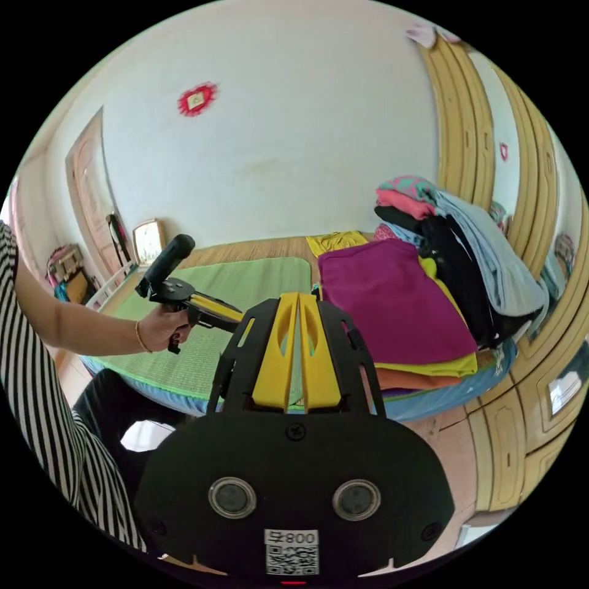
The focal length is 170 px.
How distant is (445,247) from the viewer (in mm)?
396
